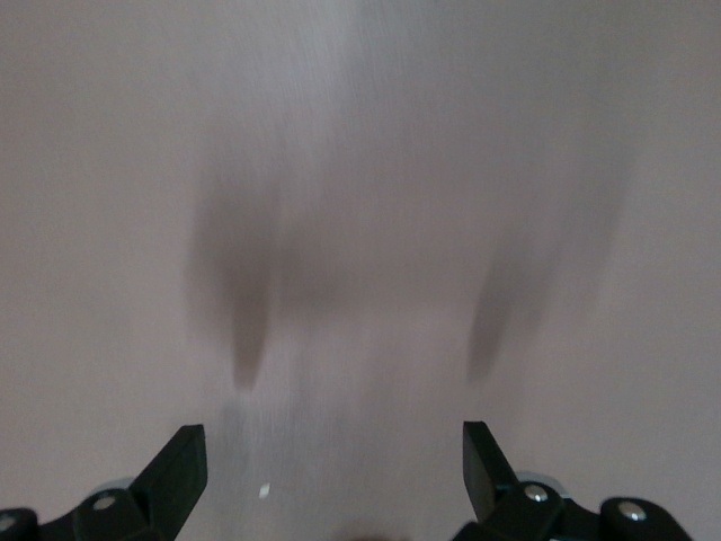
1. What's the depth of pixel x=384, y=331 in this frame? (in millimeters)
174mm.
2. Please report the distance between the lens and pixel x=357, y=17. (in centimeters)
15.1cm, roughly.
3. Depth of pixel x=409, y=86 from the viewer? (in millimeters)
Somewhere near 156mm.
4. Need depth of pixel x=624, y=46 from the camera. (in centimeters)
The depth is 15.3cm.
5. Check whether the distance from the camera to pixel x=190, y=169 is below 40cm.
yes
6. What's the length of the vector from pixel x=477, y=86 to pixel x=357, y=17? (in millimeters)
About 48mm, straight-line.
